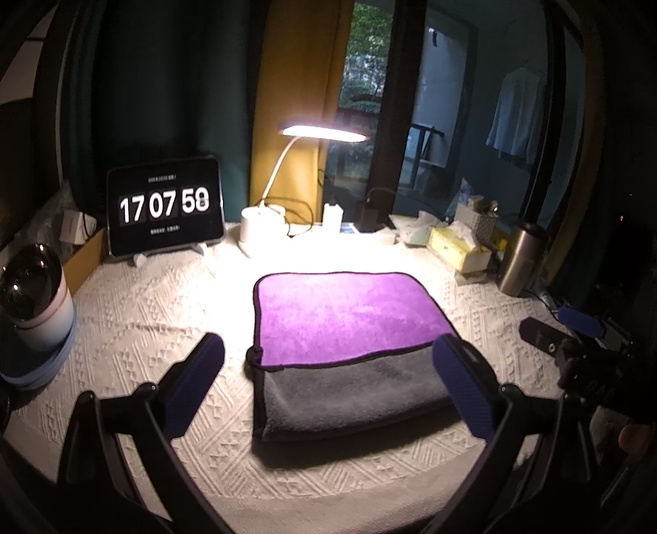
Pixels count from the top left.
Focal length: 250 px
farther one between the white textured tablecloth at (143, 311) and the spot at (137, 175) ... The spot at (137, 175).
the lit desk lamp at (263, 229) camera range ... 0.481 metres.
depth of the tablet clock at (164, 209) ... 0.413 metres.
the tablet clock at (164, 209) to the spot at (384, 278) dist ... 0.450 metres.
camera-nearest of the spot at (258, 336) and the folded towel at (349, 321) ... The spot at (258, 336).
